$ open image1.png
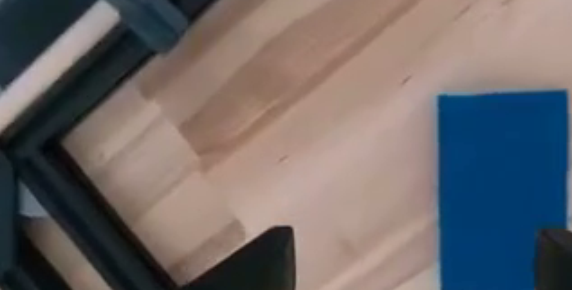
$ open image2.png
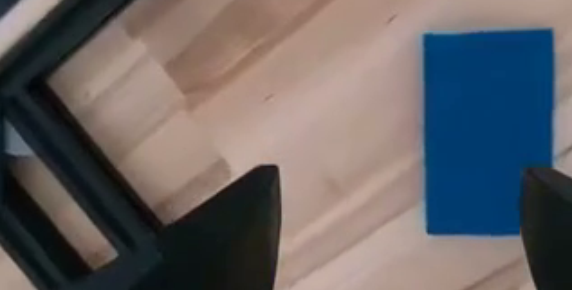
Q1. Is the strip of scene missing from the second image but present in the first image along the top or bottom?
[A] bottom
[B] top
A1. B

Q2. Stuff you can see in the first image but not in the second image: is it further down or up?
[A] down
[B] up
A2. B

